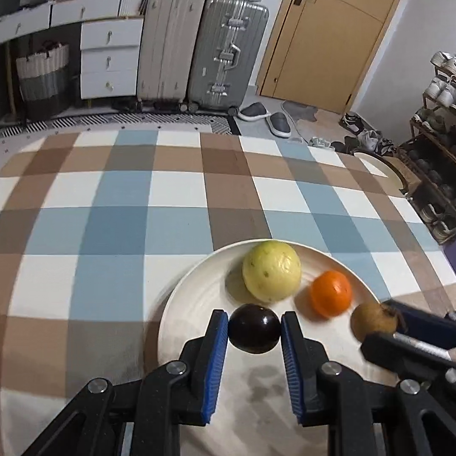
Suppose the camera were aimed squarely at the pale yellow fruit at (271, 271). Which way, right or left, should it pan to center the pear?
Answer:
Right.
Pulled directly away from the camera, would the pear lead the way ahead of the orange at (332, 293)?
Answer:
No.
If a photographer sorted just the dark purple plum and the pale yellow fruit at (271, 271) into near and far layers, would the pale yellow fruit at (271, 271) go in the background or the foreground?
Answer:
The background.
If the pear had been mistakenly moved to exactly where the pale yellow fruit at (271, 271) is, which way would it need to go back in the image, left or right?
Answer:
Right.
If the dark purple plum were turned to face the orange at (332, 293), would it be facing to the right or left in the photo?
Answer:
Right.
